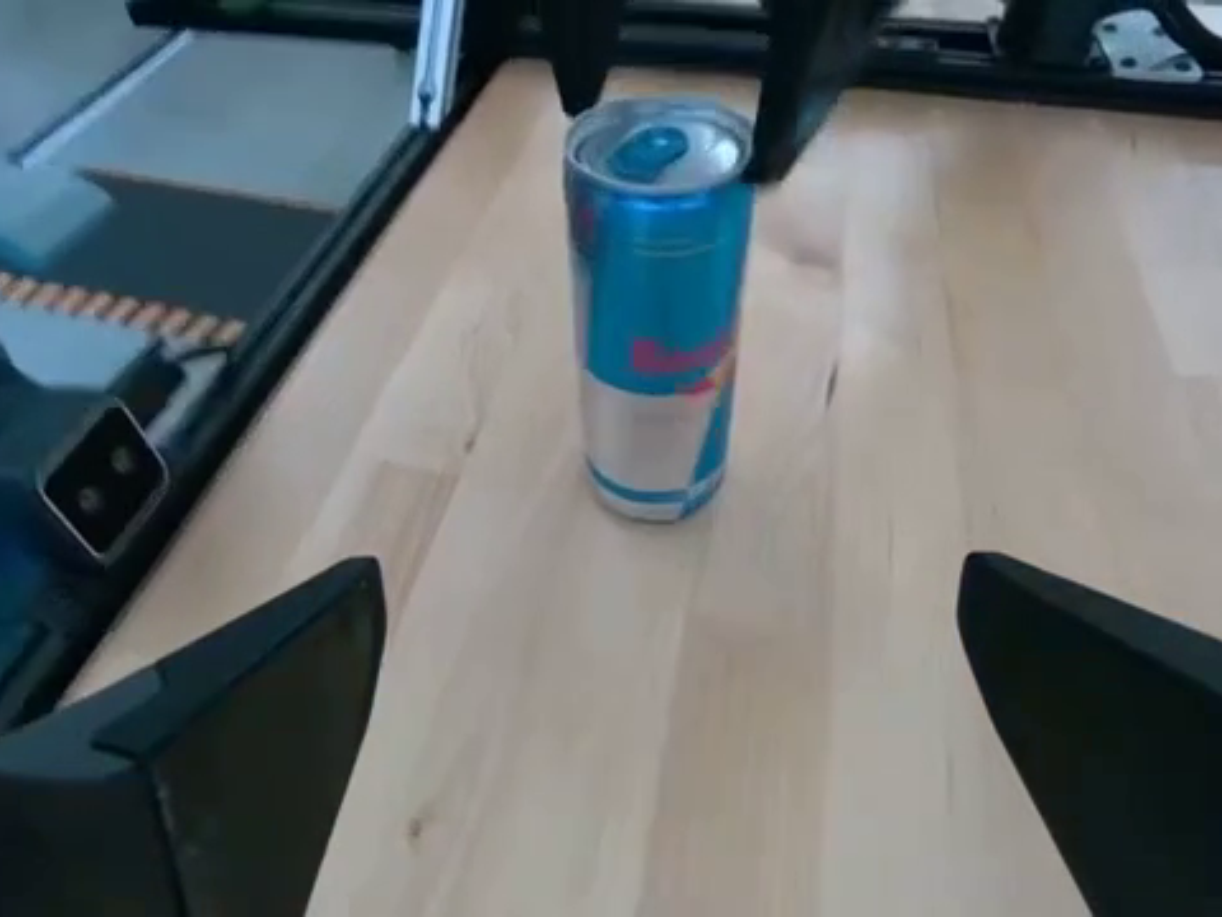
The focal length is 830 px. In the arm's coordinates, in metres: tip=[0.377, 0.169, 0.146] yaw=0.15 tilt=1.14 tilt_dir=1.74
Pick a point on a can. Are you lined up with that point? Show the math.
Can: at (658, 151)
Going straight down, the gripper lands: below the picture
Gap right in the picture ≈ 0.006 m
Gap up in the picture ≈ 0.146 m
Picture right, in the arm's axes = (cos(yaw), sin(yaw)) = (cos(0.15), sin(0.15)) = (0.989, 0.149)
Picture up, in the arm's axes = (-sin(yaw), cos(yaw)) = (-0.149, 0.989)
Move = gap right × picture right + gap up × picture up = 0.006 × (0.989, 0.149) + 0.146 × (-0.149, 0.989) = (-0.016, 0.145) m
Target = tip + move = (0.377, 0.169) + (-0.016, 0.145) = (0.361, 0.314) m
Distance to move = √((-0.016)² + 0.145²) = 0.146 m
Lined up (within 0.02 m)? 0.146 ≥ 0.02, so no
